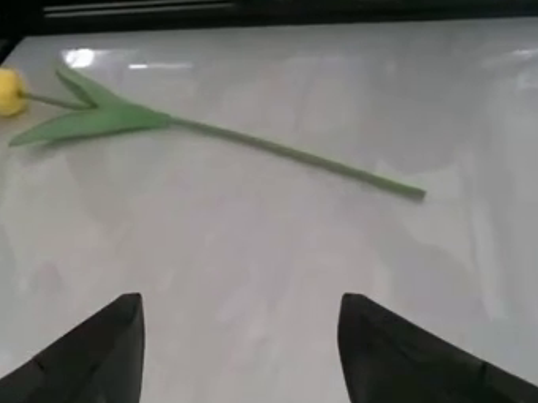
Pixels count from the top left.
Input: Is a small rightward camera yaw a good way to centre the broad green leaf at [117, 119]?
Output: No.
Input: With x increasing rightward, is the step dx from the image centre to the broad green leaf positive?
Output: No.
